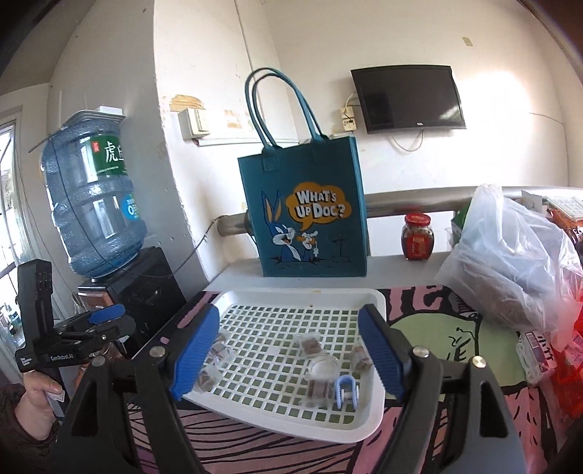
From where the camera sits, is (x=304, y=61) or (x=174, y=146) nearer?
(x=174, y=146)

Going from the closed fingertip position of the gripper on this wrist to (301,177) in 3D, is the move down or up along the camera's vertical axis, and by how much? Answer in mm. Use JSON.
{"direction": "up", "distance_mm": 184}

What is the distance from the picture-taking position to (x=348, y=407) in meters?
0.20

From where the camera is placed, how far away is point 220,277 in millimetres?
606

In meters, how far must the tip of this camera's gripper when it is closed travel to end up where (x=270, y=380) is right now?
0.19

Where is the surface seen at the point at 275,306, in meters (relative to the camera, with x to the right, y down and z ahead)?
(-0.025, 0.114, 0.413)

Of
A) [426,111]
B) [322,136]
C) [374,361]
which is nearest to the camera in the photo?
[374,361]

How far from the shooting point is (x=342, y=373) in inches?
9.75

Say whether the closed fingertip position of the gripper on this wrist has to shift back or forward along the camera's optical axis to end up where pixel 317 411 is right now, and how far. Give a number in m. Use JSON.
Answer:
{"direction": "forward", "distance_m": 0.075}

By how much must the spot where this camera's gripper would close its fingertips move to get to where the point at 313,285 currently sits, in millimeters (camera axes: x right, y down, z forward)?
(54, 49, 354)

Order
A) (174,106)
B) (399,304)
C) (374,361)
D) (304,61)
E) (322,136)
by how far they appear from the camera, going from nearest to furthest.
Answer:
1. (374,361)
2. (399,304)
3. (322,136)
4. (174,106)
5. (304,61)

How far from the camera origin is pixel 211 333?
0.342 feet

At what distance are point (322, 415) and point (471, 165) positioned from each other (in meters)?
1.74

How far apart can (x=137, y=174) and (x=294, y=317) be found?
58.8cm

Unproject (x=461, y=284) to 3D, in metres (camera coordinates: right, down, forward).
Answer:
(0.287, 0.064, 0.287)

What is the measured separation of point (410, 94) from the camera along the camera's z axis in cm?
104.0

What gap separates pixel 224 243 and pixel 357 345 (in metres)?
0.53

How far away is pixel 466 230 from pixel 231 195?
69.3 centimetres

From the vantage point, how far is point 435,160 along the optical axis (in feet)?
4.02

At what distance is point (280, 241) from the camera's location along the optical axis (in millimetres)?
528

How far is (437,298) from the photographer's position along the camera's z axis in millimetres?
327

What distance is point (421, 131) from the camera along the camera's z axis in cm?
117.8

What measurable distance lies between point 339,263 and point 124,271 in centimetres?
51.9

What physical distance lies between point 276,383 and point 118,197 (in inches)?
20.43

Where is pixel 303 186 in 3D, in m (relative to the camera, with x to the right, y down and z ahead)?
(0.031, -0.129, 0.468)

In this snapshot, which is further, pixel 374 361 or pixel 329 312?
pixel 329 312

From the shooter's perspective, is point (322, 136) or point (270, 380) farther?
point (322, 136)
